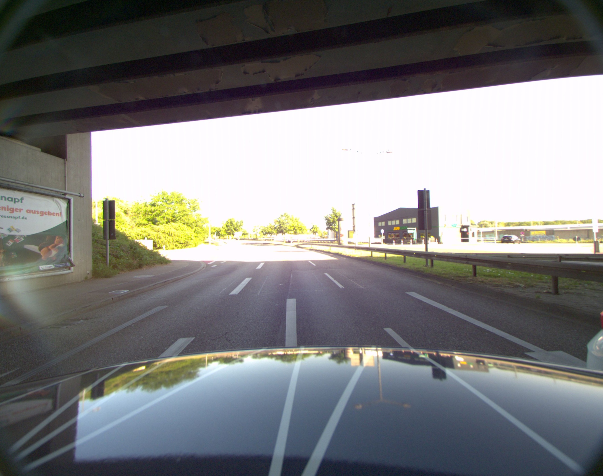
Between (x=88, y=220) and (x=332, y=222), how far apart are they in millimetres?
49613

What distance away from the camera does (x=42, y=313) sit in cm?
500

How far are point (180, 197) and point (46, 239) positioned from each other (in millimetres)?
54978

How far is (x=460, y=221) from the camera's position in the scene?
43585 millimetres

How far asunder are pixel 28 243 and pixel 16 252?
373mm

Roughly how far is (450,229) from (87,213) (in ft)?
168

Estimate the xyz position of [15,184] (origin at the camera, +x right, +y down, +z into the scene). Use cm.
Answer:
(-849, -165, 625)

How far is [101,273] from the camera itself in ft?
28.9

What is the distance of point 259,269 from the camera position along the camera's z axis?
497 inches

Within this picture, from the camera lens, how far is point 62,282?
741cm

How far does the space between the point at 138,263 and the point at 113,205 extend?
3.33 m

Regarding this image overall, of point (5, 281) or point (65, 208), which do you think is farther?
point (65, 208)

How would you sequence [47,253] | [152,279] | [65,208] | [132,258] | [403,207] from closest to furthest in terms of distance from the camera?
[47,253] → [65,208] → [152,279] → [132,258] → [403,207]

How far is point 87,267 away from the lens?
827cm

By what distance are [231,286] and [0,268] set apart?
613 cm

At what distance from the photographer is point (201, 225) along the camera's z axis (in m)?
52.5

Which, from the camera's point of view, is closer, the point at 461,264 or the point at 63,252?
the point at 461,264

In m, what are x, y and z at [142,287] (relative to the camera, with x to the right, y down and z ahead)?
(-5.89, 1.72, 7.78)

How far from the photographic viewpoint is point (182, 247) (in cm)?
4549

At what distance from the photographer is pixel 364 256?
16.7 m

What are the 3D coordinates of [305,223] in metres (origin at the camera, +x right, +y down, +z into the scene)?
(0.72, -4.09, 52.30)

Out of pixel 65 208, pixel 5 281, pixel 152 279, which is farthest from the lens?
pixel 152 279

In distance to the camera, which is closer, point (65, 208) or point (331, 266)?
point (65, 208)
